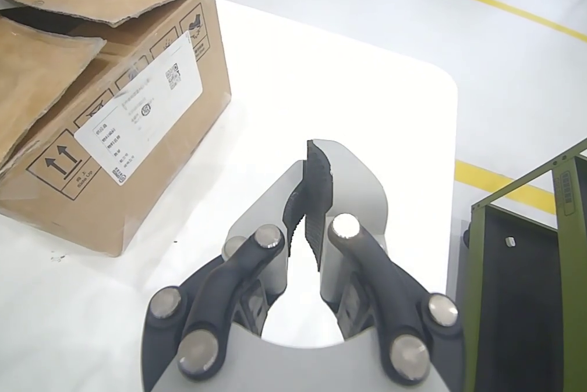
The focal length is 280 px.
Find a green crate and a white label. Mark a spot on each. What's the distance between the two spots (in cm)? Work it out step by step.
Green crate: pixel (575, 310), depth ≈ 46.5 cm
White label: pixel (140, 107), depth ≈ 22.8 cm
Gap across the image ≈ 69.3 cm
Depth gap = 46.5 - 22.8 = 23.7 cm
Straight-line distance = sqrt(gap across the image^2 + depth gap^2) = sqrt(69.3^2 + 23.7^2) = 73.2 cm
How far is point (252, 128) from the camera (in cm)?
36.9
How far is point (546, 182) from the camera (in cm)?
117.3
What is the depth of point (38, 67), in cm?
16.5
